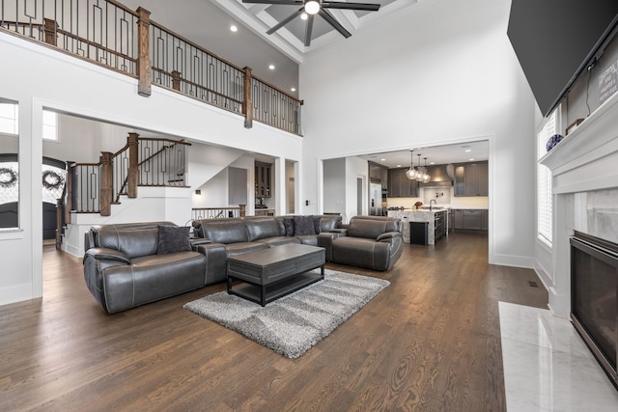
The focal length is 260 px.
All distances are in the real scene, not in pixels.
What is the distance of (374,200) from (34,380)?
9312 millimetres

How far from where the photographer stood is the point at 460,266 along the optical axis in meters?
4.29

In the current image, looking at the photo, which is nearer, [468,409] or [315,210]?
[468,409]

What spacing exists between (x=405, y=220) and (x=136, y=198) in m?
6.40

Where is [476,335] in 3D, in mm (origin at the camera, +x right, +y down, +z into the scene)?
(1373, 1060, 2117)

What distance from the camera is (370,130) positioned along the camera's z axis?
19.6 feet

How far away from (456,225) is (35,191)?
35.0ft

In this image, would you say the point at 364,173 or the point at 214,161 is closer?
the point at 214,161

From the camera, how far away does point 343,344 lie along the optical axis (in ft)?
6.54

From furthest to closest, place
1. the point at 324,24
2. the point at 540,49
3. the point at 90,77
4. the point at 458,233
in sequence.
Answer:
1. the point at 458,233
2. the point at 324,24
3. the point at 90,77
4. the point at 540,49

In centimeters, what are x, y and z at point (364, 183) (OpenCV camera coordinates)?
(194, -78, 904)

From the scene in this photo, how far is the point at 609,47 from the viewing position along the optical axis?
1.86 meters

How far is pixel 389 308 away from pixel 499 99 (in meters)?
4.21

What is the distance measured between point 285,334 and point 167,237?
2.20m

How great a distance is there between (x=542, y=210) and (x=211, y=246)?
4756 millimetres

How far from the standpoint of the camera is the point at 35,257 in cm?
300

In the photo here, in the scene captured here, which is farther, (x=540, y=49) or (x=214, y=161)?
(x=214, y=161)

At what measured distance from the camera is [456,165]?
9.47 meters

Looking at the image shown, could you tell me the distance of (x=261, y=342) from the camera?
201cm

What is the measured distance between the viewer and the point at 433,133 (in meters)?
5.16

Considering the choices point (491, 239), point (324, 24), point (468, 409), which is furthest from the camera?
point (324, 24)

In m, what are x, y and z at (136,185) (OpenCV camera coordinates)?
(-3.62, -0.43, 5.43)

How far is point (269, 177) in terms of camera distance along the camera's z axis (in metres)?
10.1
